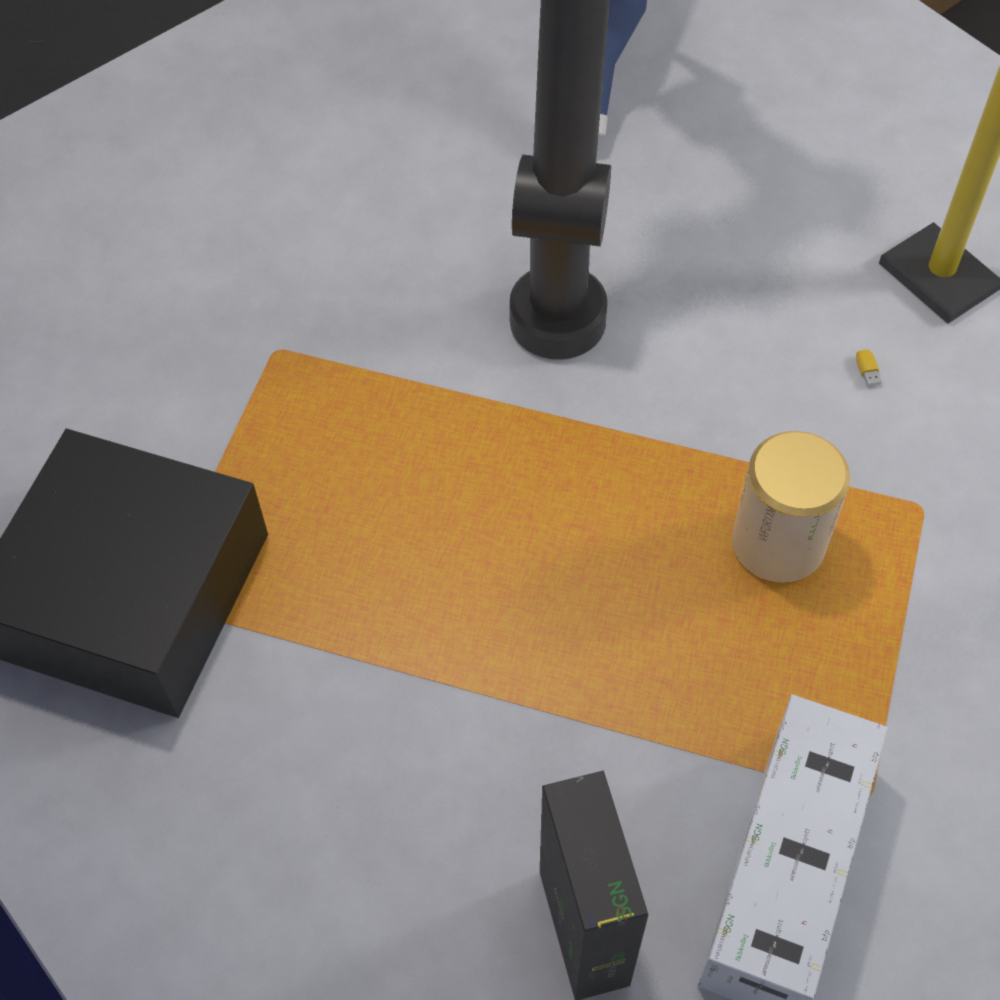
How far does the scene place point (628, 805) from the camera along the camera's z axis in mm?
1071

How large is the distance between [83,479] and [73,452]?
0.089 ft

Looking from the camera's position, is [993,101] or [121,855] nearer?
[121,855]

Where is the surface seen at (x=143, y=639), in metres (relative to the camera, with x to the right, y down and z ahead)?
(-0.253, 0.099, 1.056)

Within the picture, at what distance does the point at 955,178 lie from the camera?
4.538 feet

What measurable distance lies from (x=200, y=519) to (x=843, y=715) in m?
0.49

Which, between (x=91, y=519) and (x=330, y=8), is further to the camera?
(x=330, y=8)

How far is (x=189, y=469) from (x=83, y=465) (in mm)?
82

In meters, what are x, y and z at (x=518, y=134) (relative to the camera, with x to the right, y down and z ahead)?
(0.018, -0.349, 1.420)

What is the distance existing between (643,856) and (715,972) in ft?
0.37

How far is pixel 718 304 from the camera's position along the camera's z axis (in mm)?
1309

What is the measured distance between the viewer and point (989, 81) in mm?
1449

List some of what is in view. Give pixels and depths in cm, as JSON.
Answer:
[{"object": "box", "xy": [590, 885], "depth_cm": 86.6}]

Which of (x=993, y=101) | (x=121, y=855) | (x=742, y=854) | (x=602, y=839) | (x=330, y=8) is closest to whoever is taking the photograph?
(x=602, y=839)

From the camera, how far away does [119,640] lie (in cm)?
105.6

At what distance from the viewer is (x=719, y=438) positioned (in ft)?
4.05

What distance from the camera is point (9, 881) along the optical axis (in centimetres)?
104.8

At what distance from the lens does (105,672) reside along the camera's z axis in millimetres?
1076
